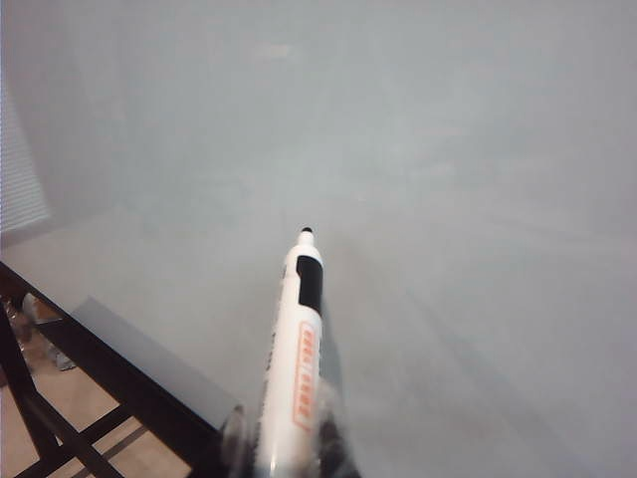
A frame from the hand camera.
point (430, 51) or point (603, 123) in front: Point (603, 123).
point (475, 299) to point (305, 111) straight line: 0.116 metres.
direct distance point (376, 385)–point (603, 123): 0.171 metres.
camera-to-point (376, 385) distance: 0.251 metres.
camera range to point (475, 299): 0.192 metres.
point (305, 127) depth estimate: 0.220 metres.
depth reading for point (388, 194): 0.202 metres.
